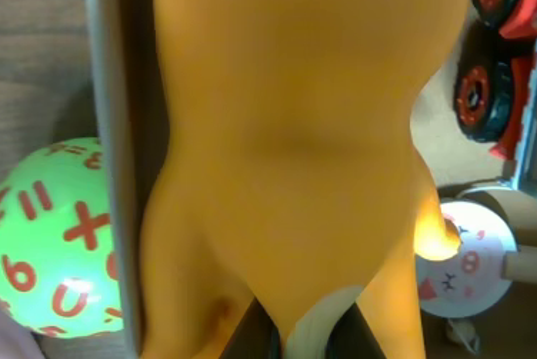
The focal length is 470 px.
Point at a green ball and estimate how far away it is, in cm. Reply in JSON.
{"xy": [43, 245], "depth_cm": 12.6}
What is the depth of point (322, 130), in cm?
8.0
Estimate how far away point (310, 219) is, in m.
0.076
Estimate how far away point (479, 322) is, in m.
0.203
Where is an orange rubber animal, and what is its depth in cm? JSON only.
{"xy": [290, 179], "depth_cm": 7.8}
